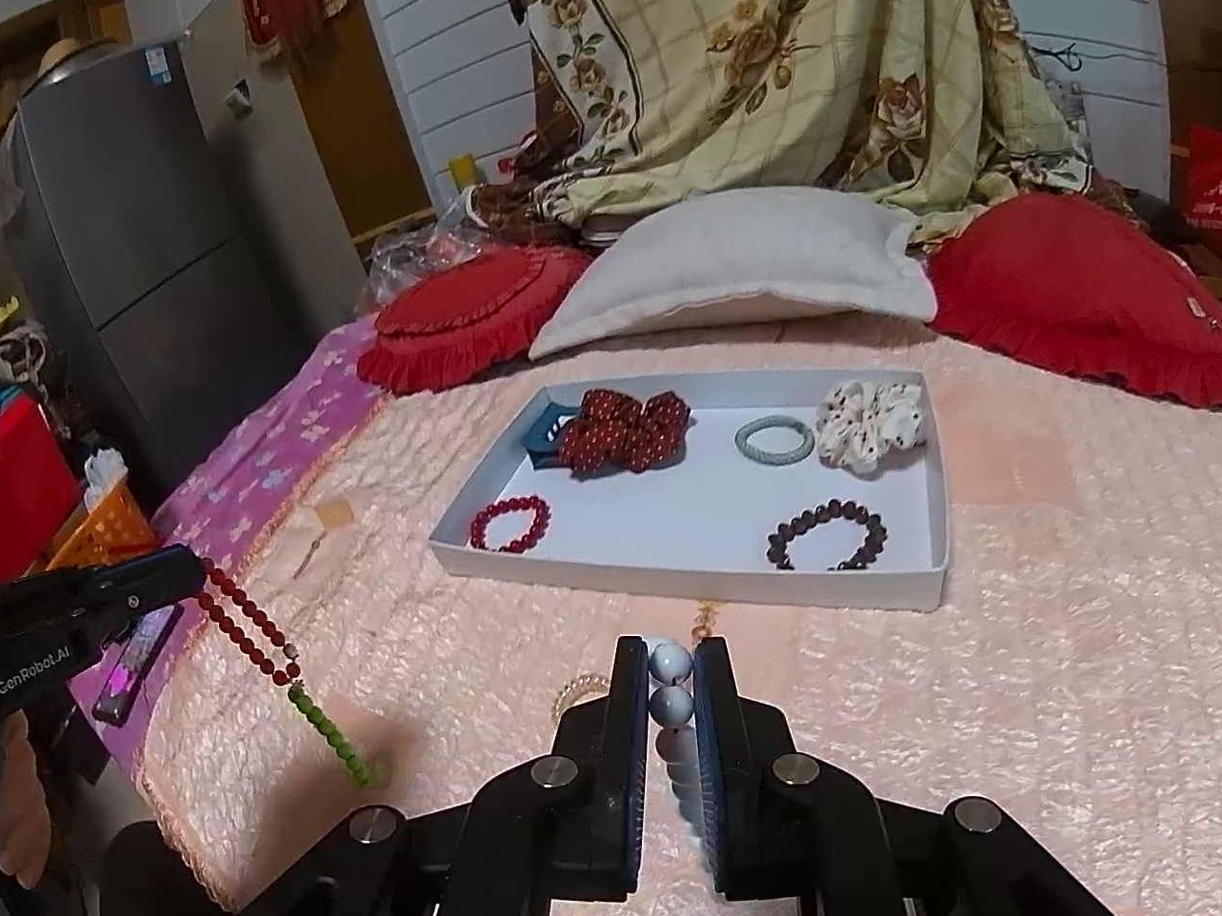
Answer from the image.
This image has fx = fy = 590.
<question>Which side of the white scrunchie at x=866, y=421 needs a block so the spotted scrunchie at x=628, y=434 can't slide sideways into it, left or right, from the camera's view?
1: left
2: right</question>
<answer>1</answer>
<question>If a person described the white scrunchie at x=866, y=421 as being to the left of the spotted scrunchie at x=628, y=434 here, did they get it right?
1: yes
2: no</question>
<answer>2</answer>
